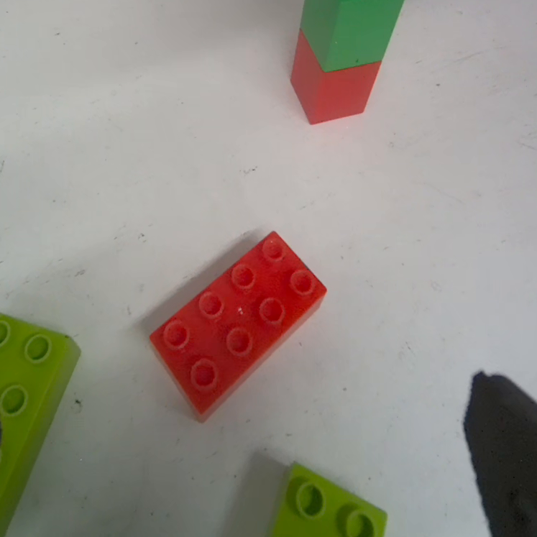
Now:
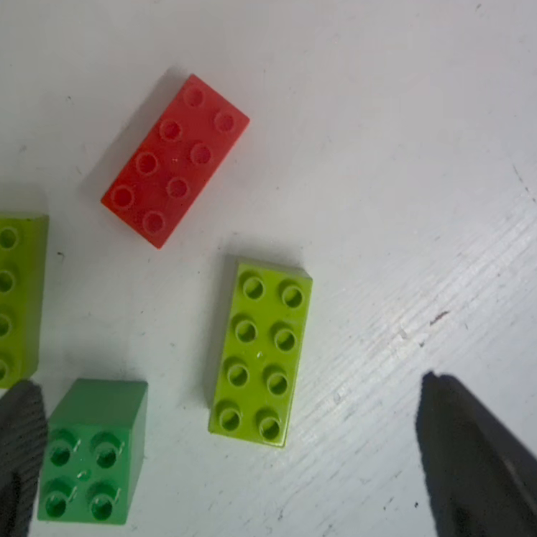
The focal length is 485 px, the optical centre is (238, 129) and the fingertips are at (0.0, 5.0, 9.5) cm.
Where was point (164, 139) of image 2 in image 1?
[235, 285]
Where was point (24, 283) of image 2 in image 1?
[32, 412]
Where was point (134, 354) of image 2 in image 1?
out of view
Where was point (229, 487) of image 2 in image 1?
out of view
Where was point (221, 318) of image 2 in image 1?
out of view
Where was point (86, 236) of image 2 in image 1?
[115, 387]
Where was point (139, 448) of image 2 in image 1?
out of view
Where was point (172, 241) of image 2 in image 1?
[217, 415]
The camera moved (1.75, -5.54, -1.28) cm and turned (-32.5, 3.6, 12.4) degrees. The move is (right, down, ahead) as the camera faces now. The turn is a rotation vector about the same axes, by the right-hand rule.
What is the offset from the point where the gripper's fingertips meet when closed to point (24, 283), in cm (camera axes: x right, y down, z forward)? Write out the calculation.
Same point in image 1: (32, 412)
Lens distortion: small
Corrected for the turn = (32, 412) rotated by (32.5, -3.6, -12.4) degrees = (60, 149)
Shift in y = 149 − 283 = -134 px
Pixels from centre = 149 − 129 = 20 px
Depth = (focal length × move down − pixels from centre × move ahead) ÷ shift = (485 × (-5.54) − 20 × (-1.28)) ÷ (-134) = (-2686.9 − (-25.6)) ÷ (-134) = -2661.3 ÷ (-134) = 19.9 cm
Right of the camera ≈ -8.8 cm
Down from the camera ≈ 5.9 cm
Offset = (right, down, depth) − fingertips = (-8.8, 5.9, 19.9) − (0.0, 5.0, 9.5) = (-8.8, 0.9, 10.4) cm
Between the fingers? no
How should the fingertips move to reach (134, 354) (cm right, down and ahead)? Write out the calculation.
Same point in image 1: out of view, so can't triangulate
Estimated depth ≈ 21.3 cm
Right of the camera ≈ -4.5 cm
Down from the camera ≈ 9.3 cm
Offset = (right, down, depth) − fingertips = (-4.5, 9.3, 21.3) − (0.0, 5.0, 9.5) = (-4.5, 4.3, 11.8) cm
Between the fingers? no
